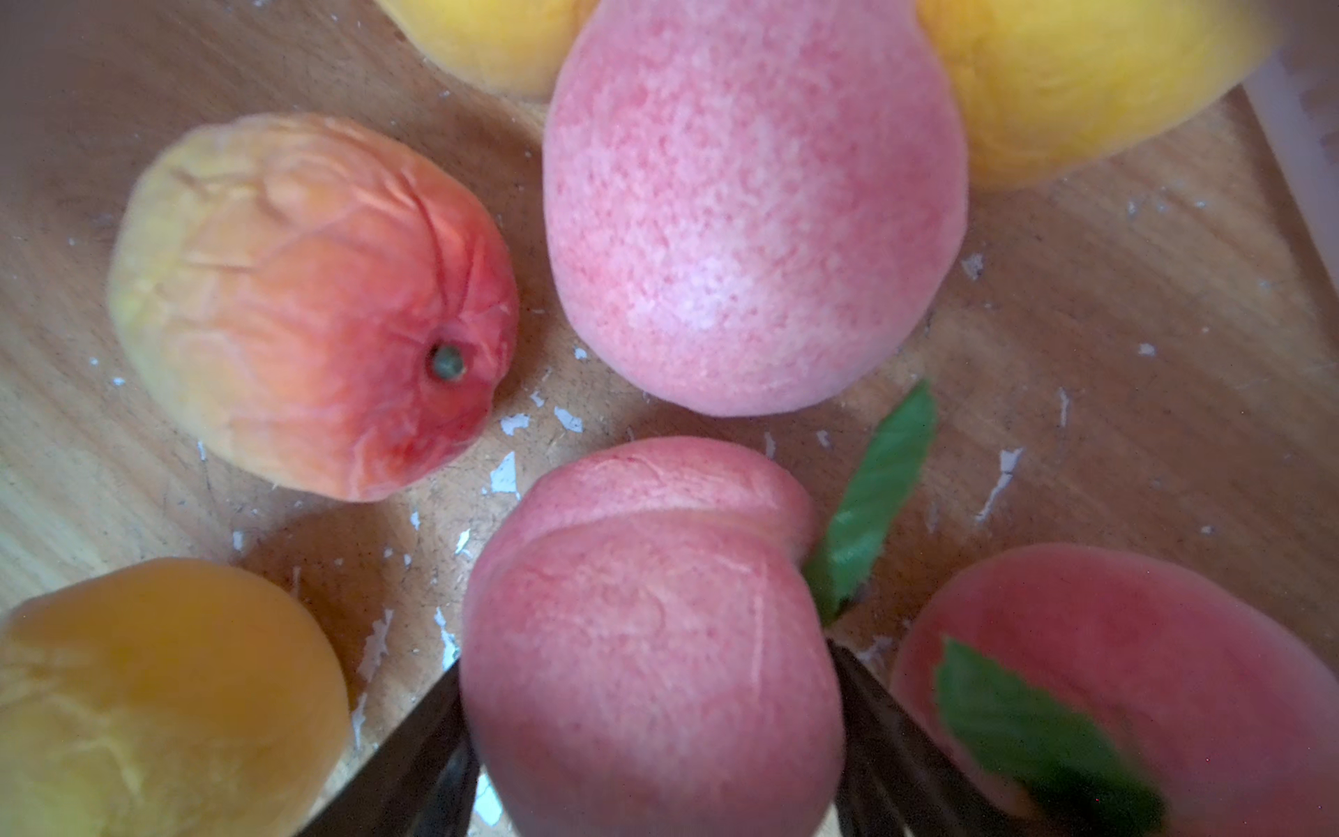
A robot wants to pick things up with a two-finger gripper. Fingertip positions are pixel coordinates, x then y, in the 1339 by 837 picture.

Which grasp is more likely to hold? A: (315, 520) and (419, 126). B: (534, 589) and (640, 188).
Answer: A

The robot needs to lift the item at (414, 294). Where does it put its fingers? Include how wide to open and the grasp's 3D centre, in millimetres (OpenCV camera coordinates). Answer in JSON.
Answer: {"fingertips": [[309, 534], [430, 113]], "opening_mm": 88, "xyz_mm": [-61, -17, 100]}

